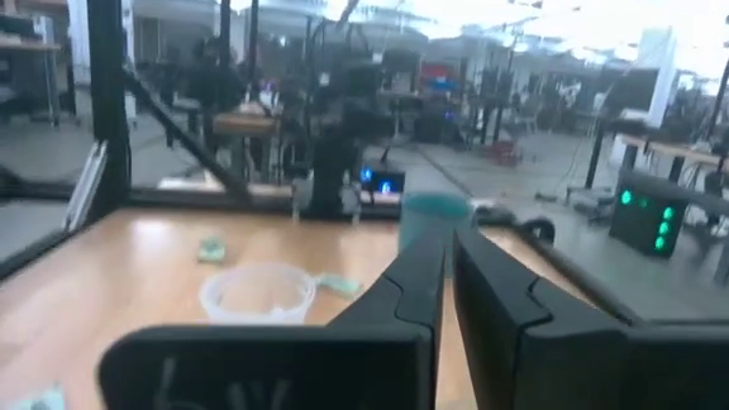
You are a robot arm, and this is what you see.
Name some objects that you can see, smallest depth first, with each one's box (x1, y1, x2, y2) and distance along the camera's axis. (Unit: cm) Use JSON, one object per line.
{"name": "clear plastic bowl", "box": [199, 263, 318, 325], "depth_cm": 44.4}
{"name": "wooden table", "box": [0, 210, 586, 410], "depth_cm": 50.2}
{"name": "pale green object", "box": [318, 273, 363, 297], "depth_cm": 53.1}
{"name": "pale green object", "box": [197, 238, 225, 263], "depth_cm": 57.1}
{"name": "wooden table", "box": [213, 102, 282, 182], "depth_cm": 198.7}
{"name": "wooden table", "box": [0, 34, 61, 127], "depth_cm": 324.1}
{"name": "black electronic box", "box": [609, 186, 686, 258], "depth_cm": 324.1}
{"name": "black monitor", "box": [596, 67, 658, 118], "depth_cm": 404.2}

